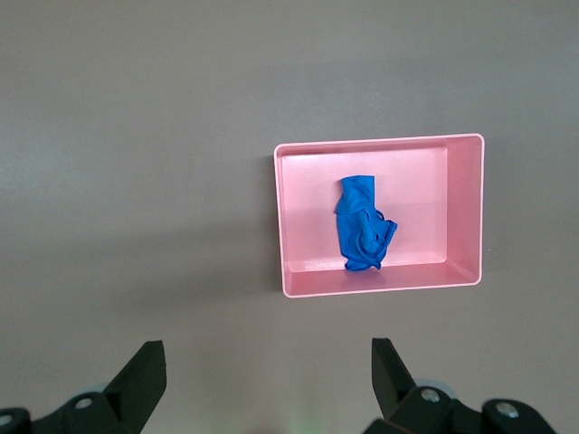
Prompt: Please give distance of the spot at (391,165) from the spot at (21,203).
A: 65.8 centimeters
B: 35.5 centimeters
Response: A

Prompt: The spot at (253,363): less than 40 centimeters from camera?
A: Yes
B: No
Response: B

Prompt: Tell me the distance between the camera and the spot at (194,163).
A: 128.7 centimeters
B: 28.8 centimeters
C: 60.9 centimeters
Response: C

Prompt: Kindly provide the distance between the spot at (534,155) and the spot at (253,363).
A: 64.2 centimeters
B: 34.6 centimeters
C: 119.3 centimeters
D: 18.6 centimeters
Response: A

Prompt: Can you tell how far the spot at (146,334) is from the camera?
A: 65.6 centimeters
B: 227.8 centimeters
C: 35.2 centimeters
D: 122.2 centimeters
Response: A

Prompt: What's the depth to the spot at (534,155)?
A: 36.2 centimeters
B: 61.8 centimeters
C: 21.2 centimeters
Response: B

